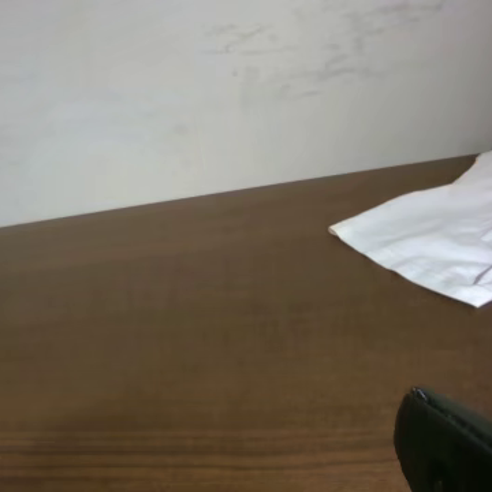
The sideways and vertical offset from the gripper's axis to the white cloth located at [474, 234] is 0.27 meters right and 0.09 meters down.
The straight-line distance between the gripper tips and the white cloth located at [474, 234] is 0.42 meters.
